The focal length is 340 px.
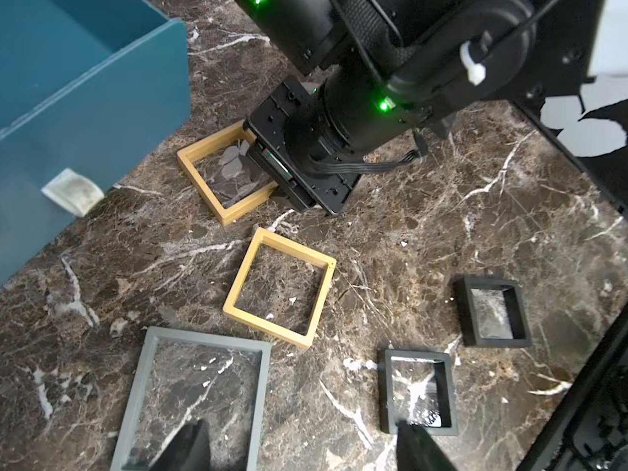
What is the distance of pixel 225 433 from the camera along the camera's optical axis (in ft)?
0.94

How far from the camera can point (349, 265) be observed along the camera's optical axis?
374mm

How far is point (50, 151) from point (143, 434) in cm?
22.9

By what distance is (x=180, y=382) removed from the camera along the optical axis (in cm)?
29.3

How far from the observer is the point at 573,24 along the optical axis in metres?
0.12

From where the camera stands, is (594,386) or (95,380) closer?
(95,380)

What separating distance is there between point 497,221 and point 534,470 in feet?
0.86

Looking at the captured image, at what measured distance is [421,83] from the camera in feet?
0.50

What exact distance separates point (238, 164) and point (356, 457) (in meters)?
0.31

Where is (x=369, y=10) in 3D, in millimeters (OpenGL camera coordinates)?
(26, 98, -162)

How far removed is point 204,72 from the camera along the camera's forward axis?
1.435 feet

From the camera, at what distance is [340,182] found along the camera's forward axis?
293mm

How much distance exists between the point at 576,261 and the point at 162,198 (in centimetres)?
51.6

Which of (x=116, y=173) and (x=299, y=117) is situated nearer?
(x=116, y=173)

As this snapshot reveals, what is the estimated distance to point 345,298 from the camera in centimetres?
35.8

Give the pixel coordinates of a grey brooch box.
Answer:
(203, 389)

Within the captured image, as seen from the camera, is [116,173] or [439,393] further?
[439,393]

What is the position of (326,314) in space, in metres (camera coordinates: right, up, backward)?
(0.013, -0.077, -0.347)
